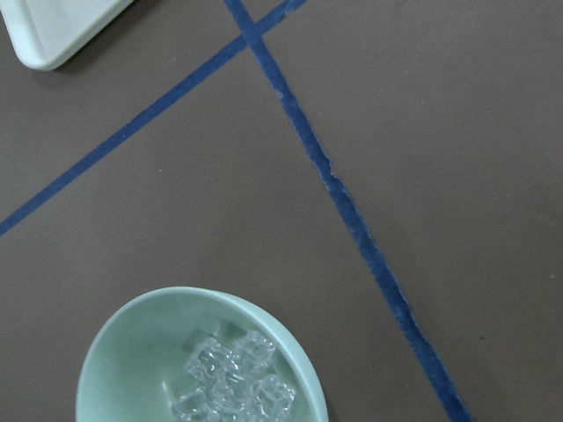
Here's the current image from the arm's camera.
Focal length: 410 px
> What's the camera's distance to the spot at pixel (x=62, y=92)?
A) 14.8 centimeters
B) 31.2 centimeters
B
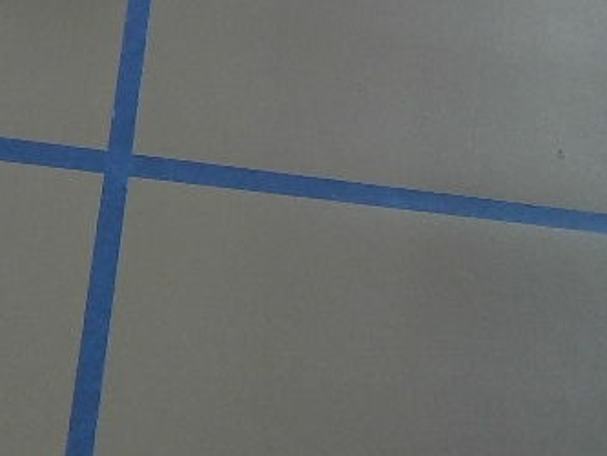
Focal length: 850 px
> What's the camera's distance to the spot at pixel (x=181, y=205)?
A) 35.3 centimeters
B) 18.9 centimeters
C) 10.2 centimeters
A
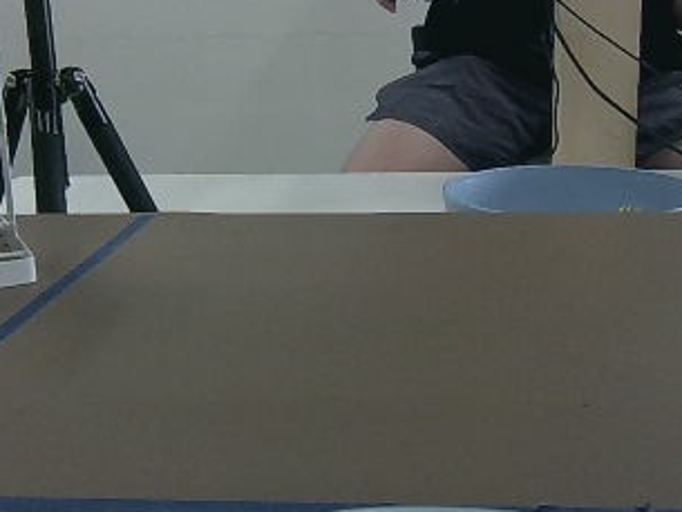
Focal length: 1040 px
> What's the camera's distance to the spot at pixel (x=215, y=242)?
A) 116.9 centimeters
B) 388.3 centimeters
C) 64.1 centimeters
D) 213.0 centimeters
C
